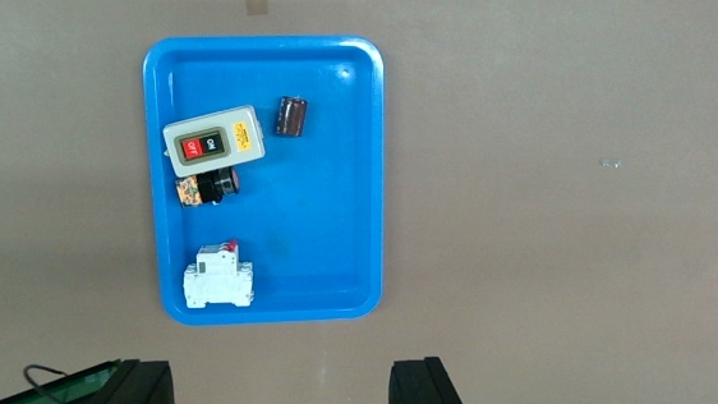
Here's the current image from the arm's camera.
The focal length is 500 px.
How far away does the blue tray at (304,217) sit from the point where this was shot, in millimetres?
Somewhere near 606 millimetres.
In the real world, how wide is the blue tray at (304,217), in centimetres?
Just about 26.1 centimetres.
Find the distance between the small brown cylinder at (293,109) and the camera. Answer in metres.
The camera is 0.555 metres from the small brown cylinder at (293,109).
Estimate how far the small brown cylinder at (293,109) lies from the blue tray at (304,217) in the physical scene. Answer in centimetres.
It comes to 13.4 centimetres.
